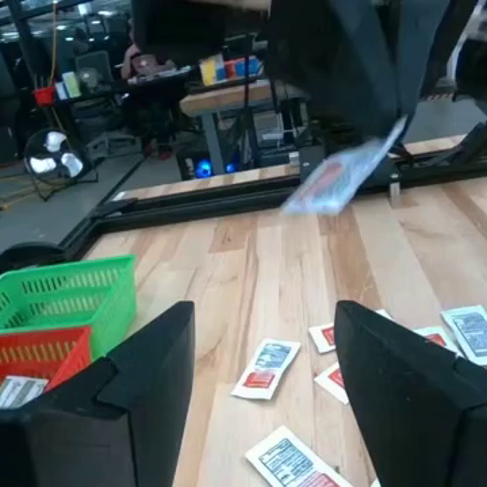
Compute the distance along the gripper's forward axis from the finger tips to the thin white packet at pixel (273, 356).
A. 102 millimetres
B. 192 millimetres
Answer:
B
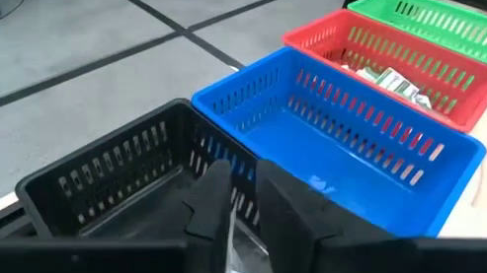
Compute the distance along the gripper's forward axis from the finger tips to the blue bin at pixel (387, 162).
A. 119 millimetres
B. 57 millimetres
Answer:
A
